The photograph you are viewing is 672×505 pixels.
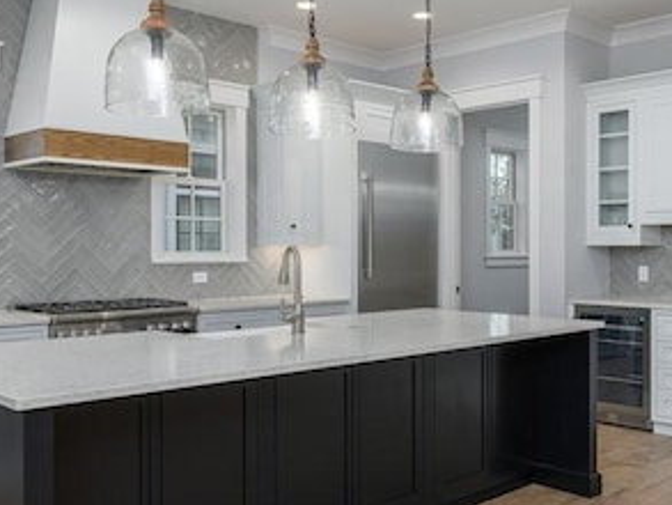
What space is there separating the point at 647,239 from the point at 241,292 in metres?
3.00

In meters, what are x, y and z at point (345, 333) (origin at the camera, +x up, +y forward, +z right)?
(-0.35, 3.45, 0.04)

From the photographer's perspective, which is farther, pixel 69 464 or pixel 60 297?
pixel 60 297

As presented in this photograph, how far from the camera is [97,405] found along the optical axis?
8.11 ft

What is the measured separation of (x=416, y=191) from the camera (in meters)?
6.73

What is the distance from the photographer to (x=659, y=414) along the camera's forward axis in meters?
5.41

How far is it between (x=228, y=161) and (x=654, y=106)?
3080 mm

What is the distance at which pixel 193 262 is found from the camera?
578 cm

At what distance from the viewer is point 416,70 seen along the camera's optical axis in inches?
271

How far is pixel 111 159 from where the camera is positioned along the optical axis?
473cm

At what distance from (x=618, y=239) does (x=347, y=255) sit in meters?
2.03

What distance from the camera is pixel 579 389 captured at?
13.2 feet

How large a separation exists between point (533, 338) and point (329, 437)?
47.3 inches

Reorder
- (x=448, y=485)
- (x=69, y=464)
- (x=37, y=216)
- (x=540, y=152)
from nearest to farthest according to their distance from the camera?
(x=69, y=464) < (x=448, y=485) < (x=37, y=216) < (x=540, y=152)

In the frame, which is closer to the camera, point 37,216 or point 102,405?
point 102,405

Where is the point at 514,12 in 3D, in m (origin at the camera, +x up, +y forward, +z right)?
(1.71, 5.75, 1.28)

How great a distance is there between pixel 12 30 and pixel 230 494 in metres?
3.36

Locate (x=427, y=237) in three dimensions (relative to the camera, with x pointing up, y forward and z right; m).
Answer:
(0.12, 6.80, 0.78)

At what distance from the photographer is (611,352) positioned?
566cm

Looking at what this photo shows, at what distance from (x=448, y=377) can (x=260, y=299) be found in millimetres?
2346

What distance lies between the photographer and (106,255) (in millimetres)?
5305

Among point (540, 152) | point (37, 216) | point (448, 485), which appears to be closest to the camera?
point (448, 485)

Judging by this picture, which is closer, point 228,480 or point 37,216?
point 228,480
